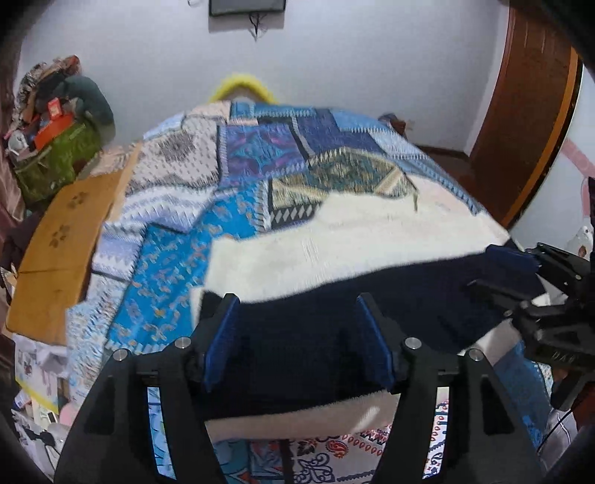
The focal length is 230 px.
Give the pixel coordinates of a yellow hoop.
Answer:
(243, 83)

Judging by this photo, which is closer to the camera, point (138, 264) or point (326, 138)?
point (138, 264)

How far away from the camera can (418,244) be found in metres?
0.240

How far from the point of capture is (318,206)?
0.290 m

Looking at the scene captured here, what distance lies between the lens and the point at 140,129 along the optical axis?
3.470ft

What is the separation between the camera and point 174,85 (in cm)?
94.5

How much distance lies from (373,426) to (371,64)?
1.648 m

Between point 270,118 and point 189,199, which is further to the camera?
point 270,118

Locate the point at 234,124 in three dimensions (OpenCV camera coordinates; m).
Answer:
(-0.168, -0.306, 0.533)

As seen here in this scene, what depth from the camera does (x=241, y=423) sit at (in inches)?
4.51

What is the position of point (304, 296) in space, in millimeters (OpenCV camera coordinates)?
(6, 50, 199)

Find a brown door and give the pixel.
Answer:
[528,123]

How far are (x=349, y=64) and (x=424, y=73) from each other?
627 millimetres

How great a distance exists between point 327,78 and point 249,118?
935mm

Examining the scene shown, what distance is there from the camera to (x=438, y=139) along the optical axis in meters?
1.656

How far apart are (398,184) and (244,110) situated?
511mm

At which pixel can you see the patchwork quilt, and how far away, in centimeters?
(260,156), 45.8 centimeters

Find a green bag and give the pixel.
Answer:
(56, 156)

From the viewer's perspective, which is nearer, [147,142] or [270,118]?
[147,142]

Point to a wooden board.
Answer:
[63, 242]

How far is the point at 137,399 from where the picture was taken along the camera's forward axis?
4.7 centimetres

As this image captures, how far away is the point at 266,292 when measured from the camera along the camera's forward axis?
20.6 cm
